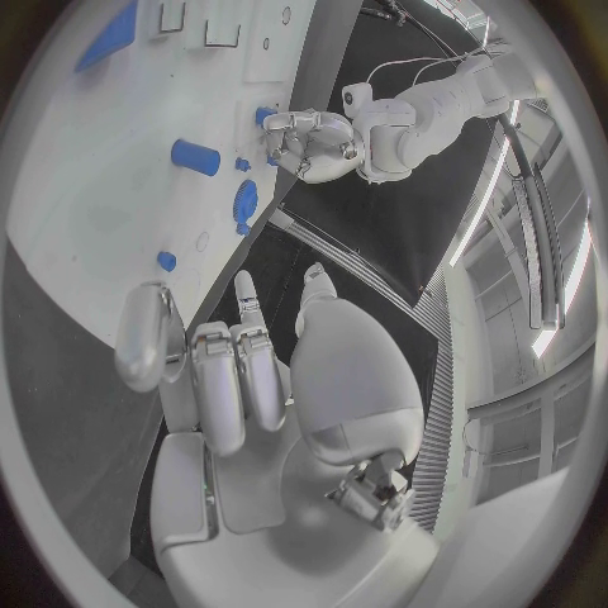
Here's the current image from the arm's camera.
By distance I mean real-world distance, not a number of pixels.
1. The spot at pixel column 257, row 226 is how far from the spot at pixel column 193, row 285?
22.5 cm
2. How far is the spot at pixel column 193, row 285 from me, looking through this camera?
21.4 cm
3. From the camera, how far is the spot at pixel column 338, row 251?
112.3 cm
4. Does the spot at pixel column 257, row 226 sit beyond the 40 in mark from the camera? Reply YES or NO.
NO
